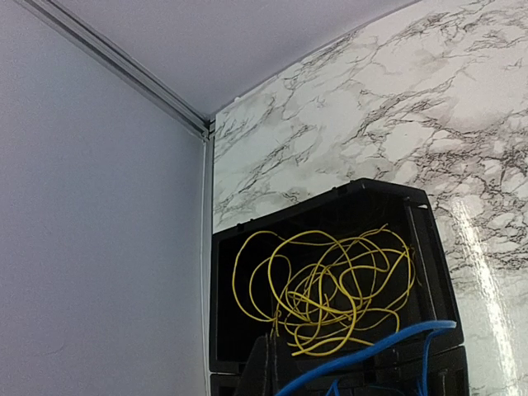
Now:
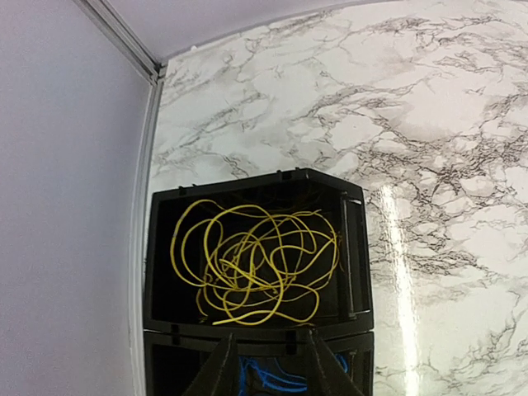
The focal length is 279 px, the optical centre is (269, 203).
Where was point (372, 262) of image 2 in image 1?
[452, 270]
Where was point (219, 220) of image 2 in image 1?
[284, 255]
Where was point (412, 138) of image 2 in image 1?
[465, 130]
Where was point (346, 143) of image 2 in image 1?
[401, 153]
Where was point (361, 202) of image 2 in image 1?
[428, 206]
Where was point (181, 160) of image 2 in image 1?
[242, 205]
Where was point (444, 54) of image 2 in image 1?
[472, 39]
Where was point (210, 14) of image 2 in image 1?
[244, 63]
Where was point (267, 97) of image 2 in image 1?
[315, 127]
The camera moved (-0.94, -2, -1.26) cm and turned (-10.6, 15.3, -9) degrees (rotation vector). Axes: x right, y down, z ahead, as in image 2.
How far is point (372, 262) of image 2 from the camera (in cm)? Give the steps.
In image 1: (452, 270)
Lens distortion: too large to triangulate
Estimated depth: about 23.8 cm
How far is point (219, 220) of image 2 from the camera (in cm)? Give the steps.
In image 1: (284, 255)
Lens distortion: small
Without the rotation = (284, 255) rotated by (10.6, -15.3, 9) degrees = (205, 199)
Shift in y = 199 - 220 = -21 px
Pixels from centre = 199 - 203 = -4 px
Depth = (focal length * move down - pixels from centre * move ahead) / shift = (279 * (-2) - (-4) * (-1.26)) / (-21) = (-558 - 5.04) / (-21) = -563.04 / (-21) = 26.8 cm
